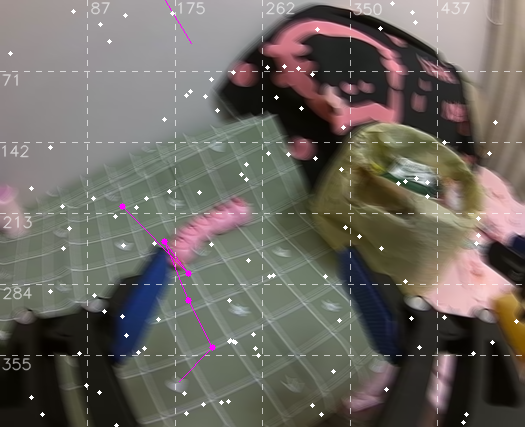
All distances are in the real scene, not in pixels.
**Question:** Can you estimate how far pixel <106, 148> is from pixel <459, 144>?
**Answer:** About 1.170 meters

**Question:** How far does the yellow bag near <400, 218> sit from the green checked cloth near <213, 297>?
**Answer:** About 0.222 meters

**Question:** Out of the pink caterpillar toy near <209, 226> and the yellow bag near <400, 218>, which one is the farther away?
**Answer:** The pink caterpillar toy

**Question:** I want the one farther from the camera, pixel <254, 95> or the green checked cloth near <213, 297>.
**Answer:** Pixel <254, 95>

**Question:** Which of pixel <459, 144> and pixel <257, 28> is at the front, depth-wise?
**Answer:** Pixel <257, 28>

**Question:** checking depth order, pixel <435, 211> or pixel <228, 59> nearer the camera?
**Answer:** Pixel <435, 211>

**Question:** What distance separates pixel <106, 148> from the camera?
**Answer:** About 0.366 meters

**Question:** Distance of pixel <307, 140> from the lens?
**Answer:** About 0.437 meters

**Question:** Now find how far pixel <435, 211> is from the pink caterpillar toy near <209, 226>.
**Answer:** About 0.279 meters

